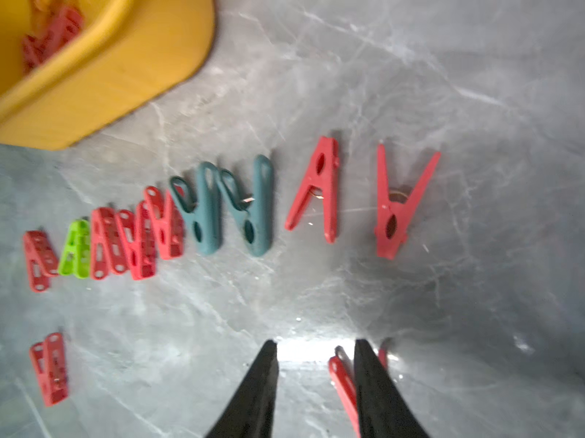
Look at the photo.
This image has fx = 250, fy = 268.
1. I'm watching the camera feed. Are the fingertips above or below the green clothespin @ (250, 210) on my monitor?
Below.
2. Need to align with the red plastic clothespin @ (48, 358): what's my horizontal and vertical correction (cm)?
Left 23.1 cm / down 11.6 cm.
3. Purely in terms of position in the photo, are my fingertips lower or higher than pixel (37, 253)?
Lower.
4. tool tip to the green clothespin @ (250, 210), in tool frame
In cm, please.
Left 3.5 cm / up 2.4 cm / forward 6.9 cm.
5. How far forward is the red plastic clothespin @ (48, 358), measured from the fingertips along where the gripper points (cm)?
7.6 cm.
